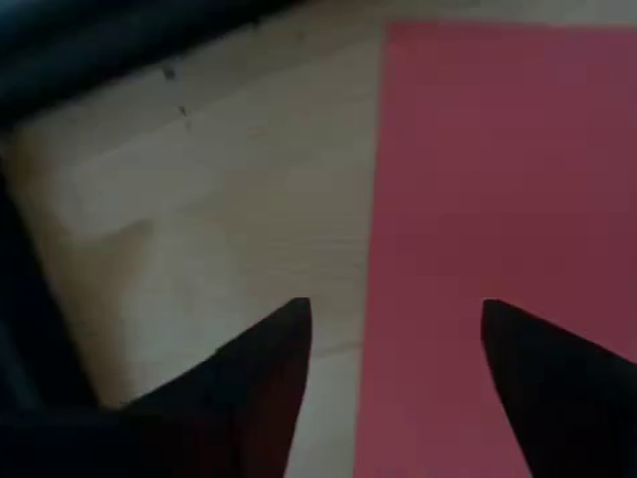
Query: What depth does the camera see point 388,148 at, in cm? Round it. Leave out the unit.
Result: 13
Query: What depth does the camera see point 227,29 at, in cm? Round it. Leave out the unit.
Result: 13
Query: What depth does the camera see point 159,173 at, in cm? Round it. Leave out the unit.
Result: 14
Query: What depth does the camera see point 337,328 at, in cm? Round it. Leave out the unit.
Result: 14
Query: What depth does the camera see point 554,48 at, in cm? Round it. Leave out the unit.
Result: 11
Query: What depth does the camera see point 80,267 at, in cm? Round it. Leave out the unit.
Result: 15
